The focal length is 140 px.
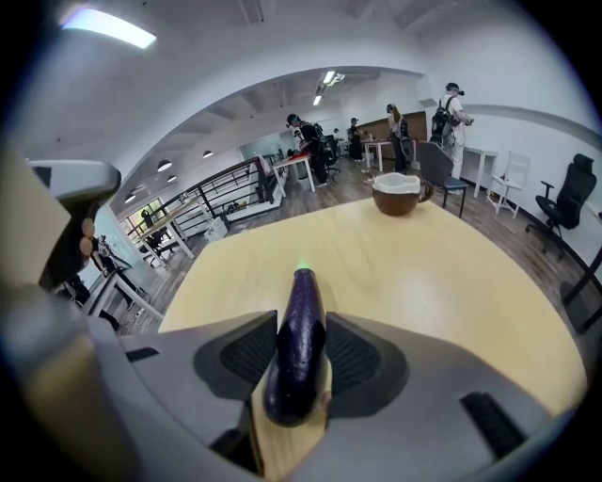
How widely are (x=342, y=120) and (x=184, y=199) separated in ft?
20.790

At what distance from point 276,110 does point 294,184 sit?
3540 mm

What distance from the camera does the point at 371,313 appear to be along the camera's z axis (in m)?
0.140

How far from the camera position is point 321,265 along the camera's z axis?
0.210 metres

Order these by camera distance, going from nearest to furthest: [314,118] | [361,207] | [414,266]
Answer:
[414,266] < [361,207] < [314,118]

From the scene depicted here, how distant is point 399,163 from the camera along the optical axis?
111.38 inches

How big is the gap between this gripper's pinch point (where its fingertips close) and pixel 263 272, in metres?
0.133

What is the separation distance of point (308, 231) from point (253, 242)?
0.121 m

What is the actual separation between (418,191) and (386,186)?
64 mm

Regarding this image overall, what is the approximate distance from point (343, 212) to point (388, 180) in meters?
0.126

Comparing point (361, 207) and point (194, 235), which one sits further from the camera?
point (194, 235)

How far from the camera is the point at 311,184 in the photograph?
2816mm

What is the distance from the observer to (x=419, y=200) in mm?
254

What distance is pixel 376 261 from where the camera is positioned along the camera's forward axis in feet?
0.621

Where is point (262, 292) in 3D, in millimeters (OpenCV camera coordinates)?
(-60, 74, 197)

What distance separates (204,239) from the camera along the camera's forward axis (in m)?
2.510

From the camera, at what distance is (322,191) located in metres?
2.765

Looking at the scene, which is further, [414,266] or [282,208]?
[282,208]

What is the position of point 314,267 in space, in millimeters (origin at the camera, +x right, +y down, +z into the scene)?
(16, 39, 209)

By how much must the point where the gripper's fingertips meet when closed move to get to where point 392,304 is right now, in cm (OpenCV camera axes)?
(10.8, 1.8, 3.2)

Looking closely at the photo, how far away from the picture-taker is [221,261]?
27.7cm

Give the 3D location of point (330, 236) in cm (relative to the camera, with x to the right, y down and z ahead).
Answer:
(4.9, -0.9, 25.4)

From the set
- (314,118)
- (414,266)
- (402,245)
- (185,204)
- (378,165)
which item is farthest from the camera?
(314,118)

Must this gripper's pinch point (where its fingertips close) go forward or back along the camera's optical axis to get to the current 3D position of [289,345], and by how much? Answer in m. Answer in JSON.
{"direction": "back", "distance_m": 0.023}

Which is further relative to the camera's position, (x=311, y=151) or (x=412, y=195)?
(x=311, y=151)

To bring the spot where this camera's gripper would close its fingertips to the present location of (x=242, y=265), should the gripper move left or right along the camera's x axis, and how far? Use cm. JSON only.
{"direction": "left", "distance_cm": 10.9}

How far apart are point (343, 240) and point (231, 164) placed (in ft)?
21.906
